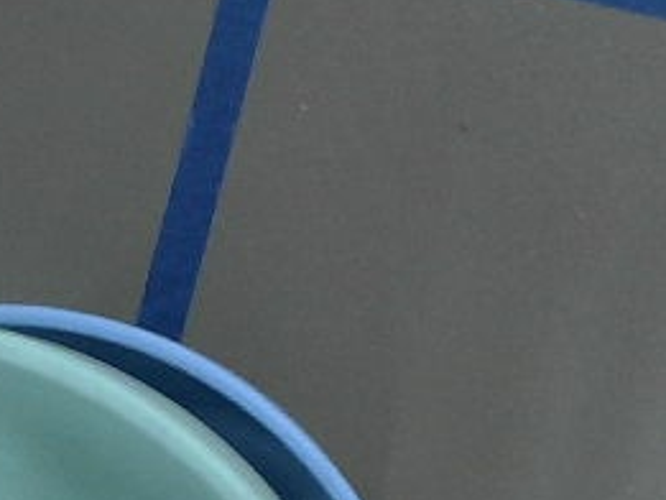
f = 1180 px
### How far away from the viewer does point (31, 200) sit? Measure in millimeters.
238 mm.

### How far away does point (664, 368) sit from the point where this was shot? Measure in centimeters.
22.9 cm.

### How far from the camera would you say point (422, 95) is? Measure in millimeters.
230 mm.

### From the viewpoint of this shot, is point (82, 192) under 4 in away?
No.

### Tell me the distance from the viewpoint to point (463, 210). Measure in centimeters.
23.1 cm.

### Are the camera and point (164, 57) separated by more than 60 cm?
No.

